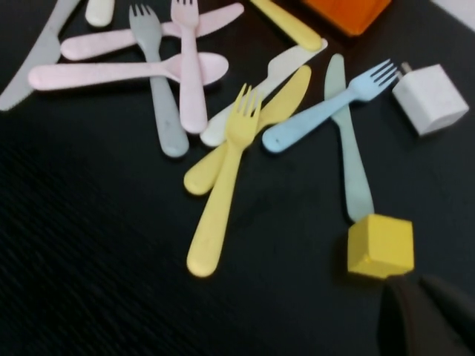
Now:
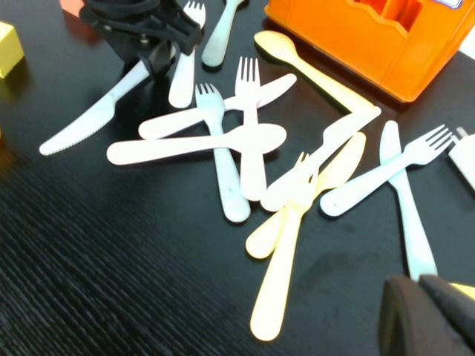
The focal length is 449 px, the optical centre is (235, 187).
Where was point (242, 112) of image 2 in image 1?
[179, 38]
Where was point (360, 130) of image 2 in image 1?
[306, 64]
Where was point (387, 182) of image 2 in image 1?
[330, 118]
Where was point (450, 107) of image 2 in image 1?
[396, 42]
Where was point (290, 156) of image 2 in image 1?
[233, 90]
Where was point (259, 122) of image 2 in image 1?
[198, 50]
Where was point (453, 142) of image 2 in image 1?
[397, 77]
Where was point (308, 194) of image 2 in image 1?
[249, 128]
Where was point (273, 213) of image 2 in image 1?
[213, 148]
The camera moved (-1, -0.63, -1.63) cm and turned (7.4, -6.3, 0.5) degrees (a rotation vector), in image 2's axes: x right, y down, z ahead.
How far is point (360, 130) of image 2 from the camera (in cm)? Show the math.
In image 1: (306, 64)
Lens distortion: small
With the camera's turn undone = (306, 64) rotated by (-7.4, 6.3, -0.5) degrees = (354, 122)
Parallax in y = 122 − 130 = -8 px, too small to triangulate
Depth ≈ 43.8 cm
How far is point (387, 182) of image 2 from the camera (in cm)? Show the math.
In image 1: (330, 118)
Lens distortion: small
With the camera's turn undone = (330, 118) rotated by (-7.4, 6.3, -0.5) degrees = (381, 174)
Parallax in y = 174 − 182 = -8 px, too small to triangulate
Depth ≈ 40.8 cm
